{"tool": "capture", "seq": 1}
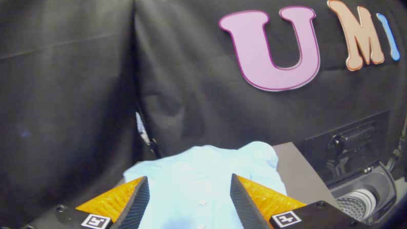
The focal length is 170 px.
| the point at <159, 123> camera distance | 57.0 cm |
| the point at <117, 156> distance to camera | 38.2 cm |
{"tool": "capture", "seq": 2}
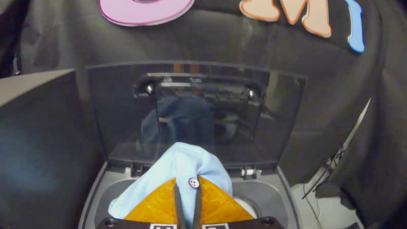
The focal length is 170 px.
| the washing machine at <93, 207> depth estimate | 19.8 cm |
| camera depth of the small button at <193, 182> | 11.2 cm |
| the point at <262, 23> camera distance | 35.1 cm |
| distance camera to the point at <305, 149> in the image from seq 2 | 59.1 cm |
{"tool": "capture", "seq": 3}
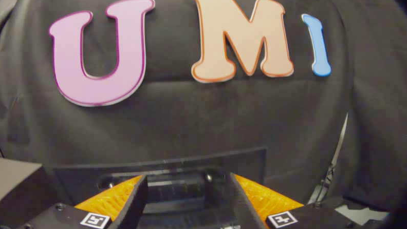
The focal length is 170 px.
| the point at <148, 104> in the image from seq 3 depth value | 38.0 cm |
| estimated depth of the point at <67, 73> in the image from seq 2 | 18.8 cm |
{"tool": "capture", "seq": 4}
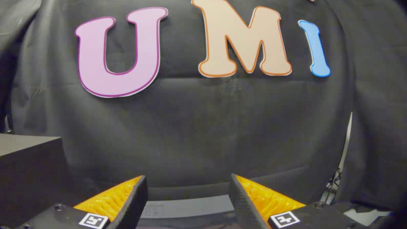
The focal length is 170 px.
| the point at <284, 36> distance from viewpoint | 51.6 cm |
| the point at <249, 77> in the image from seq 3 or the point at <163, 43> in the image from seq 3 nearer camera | the point at <163, 43> in the image from seq 3 |
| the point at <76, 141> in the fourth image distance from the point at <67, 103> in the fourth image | 13.6 cm |
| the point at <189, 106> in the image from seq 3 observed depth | 40.4 cm |
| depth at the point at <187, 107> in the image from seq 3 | 40.3 cm |
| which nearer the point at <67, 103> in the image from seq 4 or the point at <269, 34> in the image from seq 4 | the point at <67, 103> in the image from seq 4 |
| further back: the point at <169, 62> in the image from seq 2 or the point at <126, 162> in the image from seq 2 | the point at <126, 162> in the image from seq 2 |
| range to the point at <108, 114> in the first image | 37.6 cm |
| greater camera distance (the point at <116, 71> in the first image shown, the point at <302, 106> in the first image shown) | the point at <302, 106> in the first image shown |
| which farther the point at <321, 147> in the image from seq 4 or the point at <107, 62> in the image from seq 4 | the point at <321, 147> in the image from seq 4 |
